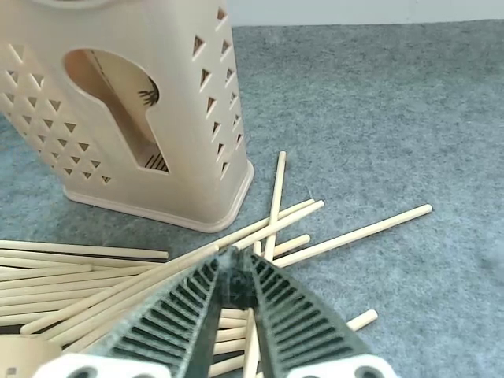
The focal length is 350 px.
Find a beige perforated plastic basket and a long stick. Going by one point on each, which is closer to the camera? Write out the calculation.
Beige perforated plastic basket: at (167, 161), depth ~ 19.8 cm
Long stick: at (8, 244), depth ~ 24.5 cm
Comparison: 19.8 < 24.5
Closer to the camera: beige perforated plastic basket
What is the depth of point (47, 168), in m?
0.298
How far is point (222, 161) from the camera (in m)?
0.215
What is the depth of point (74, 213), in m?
0.264
